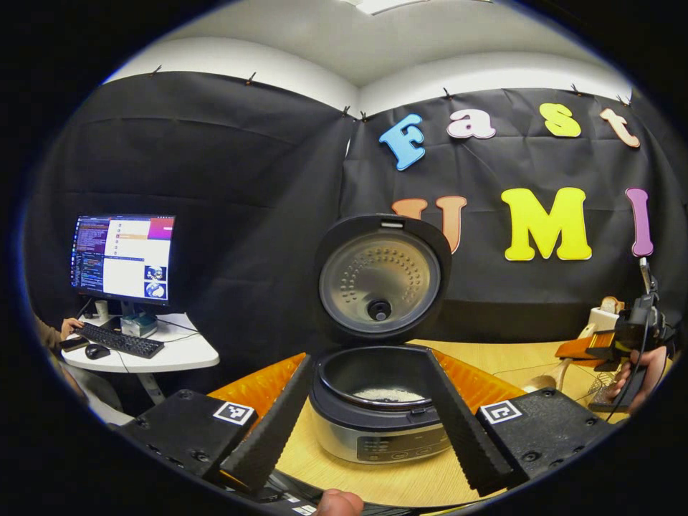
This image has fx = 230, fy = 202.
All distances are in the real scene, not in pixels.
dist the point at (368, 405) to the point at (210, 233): 84cm
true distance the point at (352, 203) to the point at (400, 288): 81cm
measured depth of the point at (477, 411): 6cm
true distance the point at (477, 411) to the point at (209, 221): 93cm
